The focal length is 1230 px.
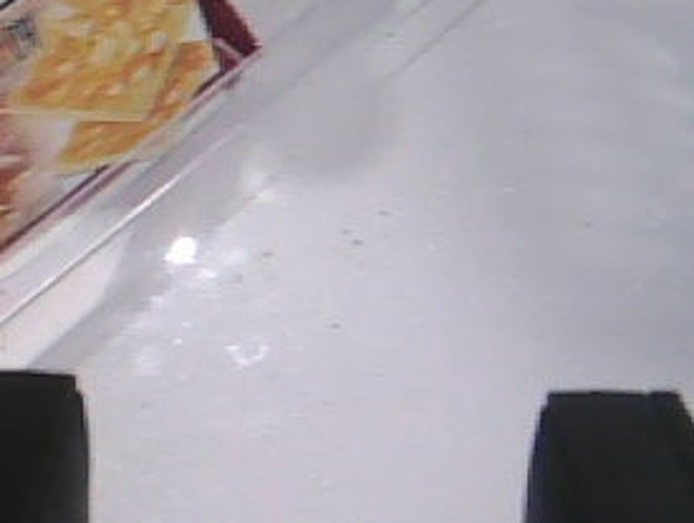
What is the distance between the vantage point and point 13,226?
1.278 ft

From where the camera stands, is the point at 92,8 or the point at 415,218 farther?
the point at 415,218

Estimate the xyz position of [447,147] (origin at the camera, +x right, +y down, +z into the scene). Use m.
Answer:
(0.036, -0.040, 0.436)

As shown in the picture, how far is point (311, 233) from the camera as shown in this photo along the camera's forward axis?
420 mm

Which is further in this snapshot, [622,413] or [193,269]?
[193,269]

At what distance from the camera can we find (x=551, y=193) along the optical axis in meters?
0.426

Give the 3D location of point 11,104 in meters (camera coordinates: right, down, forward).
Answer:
(-0.100, -0.047, 0.366)

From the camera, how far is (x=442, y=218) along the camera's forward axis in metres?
0.423

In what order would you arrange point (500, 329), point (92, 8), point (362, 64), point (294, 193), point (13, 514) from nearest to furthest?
point (13, 514), point (92, 8), point (500, 329), point (294, 193), point (362, 64)

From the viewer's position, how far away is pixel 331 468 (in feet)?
1.247

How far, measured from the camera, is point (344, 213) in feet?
1.390

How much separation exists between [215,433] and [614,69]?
0.197 metres

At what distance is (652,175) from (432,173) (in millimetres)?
76

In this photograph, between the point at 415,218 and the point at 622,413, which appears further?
the point at 415,218

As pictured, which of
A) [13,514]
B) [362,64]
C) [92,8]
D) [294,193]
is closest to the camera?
[13,514]

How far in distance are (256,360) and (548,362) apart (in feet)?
0.305

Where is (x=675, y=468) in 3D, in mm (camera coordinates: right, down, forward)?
(27, 17, 102)

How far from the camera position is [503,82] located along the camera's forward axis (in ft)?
1.476

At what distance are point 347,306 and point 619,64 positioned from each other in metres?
0.140

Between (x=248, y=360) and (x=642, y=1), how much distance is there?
20.6cm

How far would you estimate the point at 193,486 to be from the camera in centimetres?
37.8

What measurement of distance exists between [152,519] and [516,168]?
0.170m

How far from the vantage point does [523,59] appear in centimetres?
45.5
